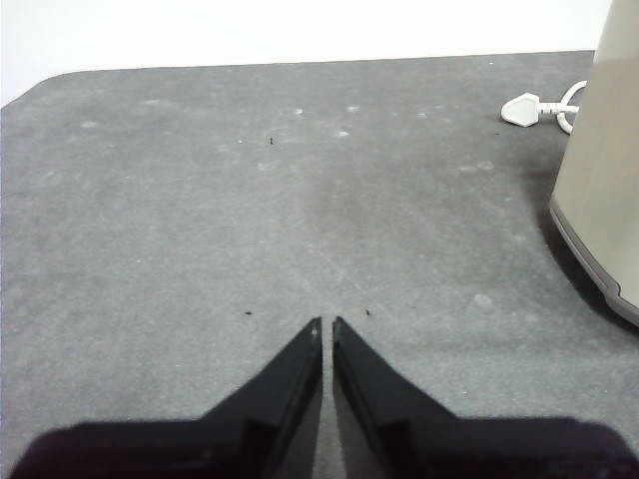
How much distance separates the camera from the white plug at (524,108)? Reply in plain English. I'd say 0.485 m.
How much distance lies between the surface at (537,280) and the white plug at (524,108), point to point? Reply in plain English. Approximately 0.264 m.
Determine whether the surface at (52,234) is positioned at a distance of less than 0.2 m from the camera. No.
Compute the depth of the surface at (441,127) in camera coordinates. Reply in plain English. It's roughly 0.490 m from the lens.
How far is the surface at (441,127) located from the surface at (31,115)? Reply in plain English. Approximately 0.484 m.
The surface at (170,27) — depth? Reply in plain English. I'd estimate 0.659 m.
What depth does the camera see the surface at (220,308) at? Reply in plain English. It's roughly 0.281 m from the lens.
